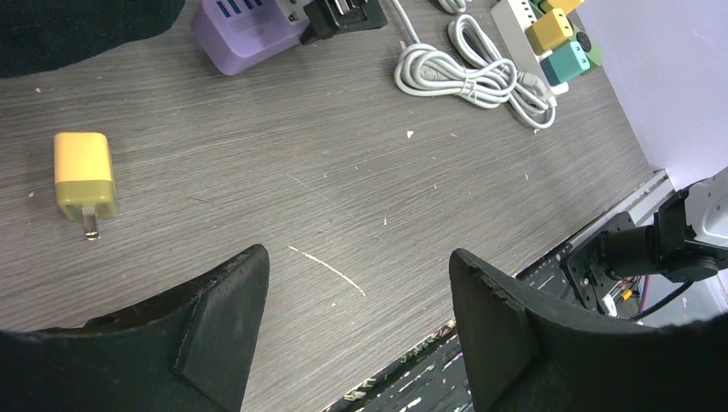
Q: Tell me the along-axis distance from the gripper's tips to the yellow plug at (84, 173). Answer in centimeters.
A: 6.9
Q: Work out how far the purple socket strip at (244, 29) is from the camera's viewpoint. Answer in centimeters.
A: 27.1
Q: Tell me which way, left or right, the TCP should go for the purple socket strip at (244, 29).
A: left
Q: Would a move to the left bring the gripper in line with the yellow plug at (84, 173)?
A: yes
